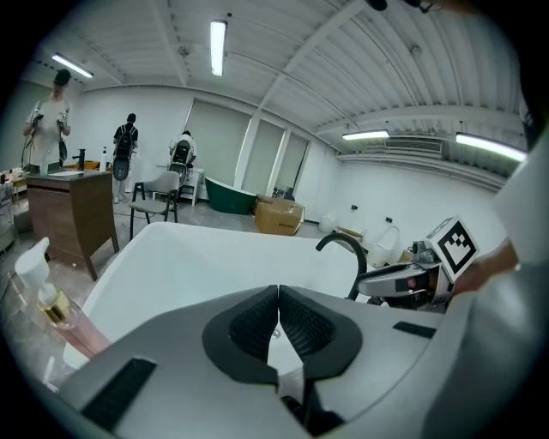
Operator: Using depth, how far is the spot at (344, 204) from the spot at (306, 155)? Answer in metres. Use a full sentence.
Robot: Measured point to point, the spot at (344, 204) and the spot at (306, 155) are 2.01 m apart.
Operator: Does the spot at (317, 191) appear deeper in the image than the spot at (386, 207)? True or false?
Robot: True.
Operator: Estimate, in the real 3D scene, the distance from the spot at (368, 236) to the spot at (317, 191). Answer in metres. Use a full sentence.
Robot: The actual distance between the spot at (368, 236) and the spot at (317, 191) is close to 2.13 m.
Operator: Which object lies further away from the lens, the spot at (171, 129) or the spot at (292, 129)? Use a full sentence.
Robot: Of the spot at (171, 129) and the spot at (292, 129), the more distant from the viewpoint is the spot at (292, 129).
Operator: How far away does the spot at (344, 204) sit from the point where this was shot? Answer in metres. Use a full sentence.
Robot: From where the picture was taken, the spot at (344, 204) is about 4.01 m away.
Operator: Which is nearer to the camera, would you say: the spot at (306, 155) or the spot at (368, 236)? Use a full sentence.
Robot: Looking at the spot at (306, 155) and the spot at (368, 236), what sits nearer the lens is the spot at (368, 236).
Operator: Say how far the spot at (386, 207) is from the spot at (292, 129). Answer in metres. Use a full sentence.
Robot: The distance of the spot at (386, 207) from the spot at (292, 129) is about 3.36 m.
